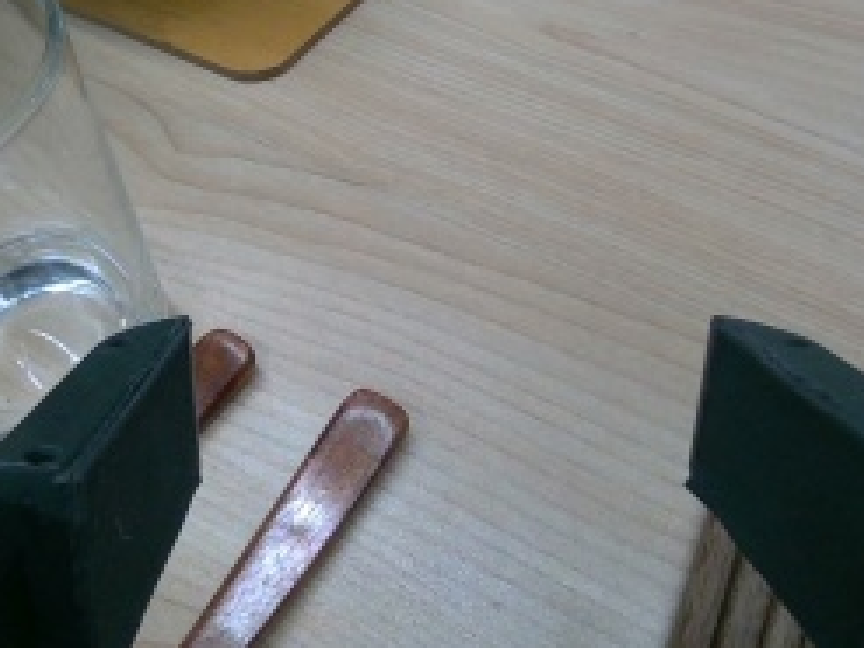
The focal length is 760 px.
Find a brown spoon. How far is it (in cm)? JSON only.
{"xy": [362, 436], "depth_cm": 16.6}
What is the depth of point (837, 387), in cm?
7.9
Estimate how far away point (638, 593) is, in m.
0.150
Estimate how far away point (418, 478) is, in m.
0.167
